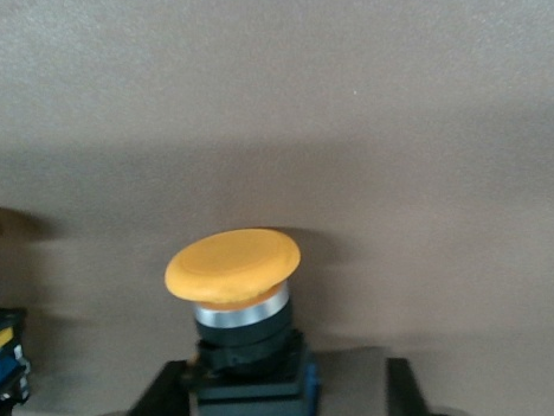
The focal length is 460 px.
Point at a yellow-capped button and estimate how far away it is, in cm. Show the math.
Location: (229, 268)
Edges: (167, 267), (296, 267)
Span in the image = 296 - 167 = 129 px
Actual span ≈ 3.5 cm
Depth = focal length * actual span / span in the image = 460 * 3.5 / 129 = 12.5 cm
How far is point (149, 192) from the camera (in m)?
0.147
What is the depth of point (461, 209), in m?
0.144
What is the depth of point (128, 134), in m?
0.142
